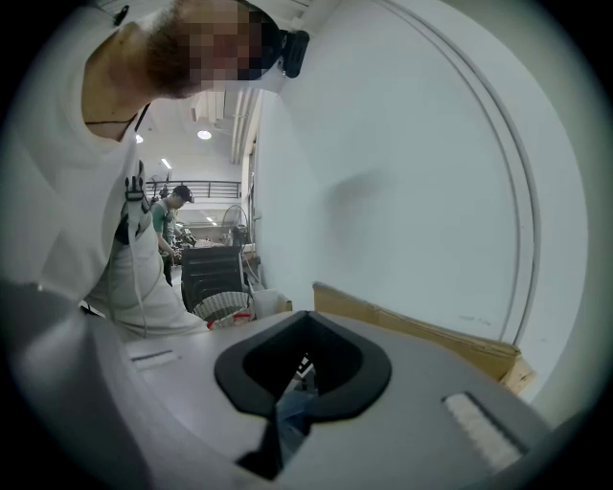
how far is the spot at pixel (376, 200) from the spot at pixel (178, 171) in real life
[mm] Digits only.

6993

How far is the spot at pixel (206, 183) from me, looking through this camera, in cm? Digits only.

485.2

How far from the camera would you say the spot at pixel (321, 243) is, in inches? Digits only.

23.9

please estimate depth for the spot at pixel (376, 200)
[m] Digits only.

0.369

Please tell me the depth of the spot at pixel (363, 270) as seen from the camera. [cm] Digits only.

42.1

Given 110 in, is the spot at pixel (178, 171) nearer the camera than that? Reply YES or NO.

NO.

